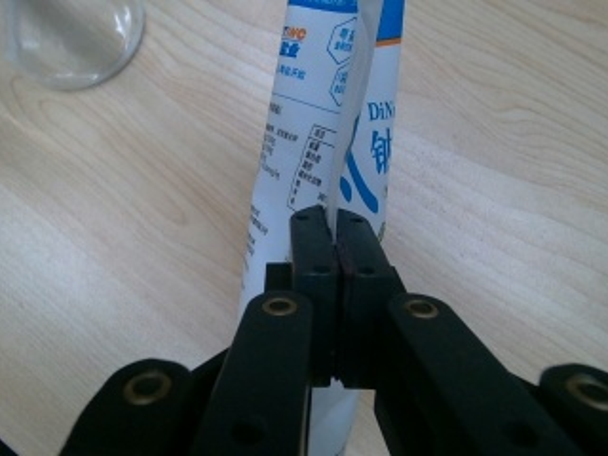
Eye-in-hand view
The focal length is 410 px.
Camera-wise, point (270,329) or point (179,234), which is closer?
point (270,329)
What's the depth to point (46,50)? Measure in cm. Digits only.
22.0
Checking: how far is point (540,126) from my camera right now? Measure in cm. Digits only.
22.4
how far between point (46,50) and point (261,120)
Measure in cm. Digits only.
12.5
